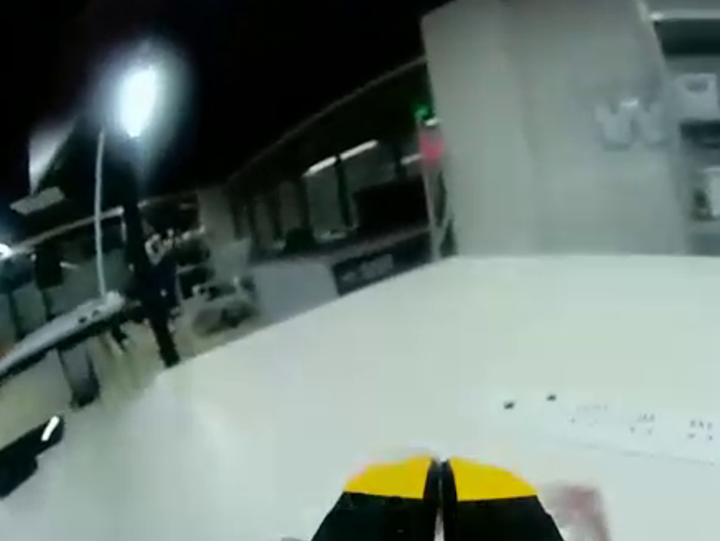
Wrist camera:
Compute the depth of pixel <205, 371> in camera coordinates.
50.3 cm
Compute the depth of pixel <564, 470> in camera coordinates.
16.0 cm
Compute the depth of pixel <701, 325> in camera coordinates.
24.0 cm
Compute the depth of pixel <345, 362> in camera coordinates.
43.2 cm
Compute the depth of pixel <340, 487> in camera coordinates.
20.9 cm
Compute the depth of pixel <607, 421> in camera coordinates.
18.5 cm
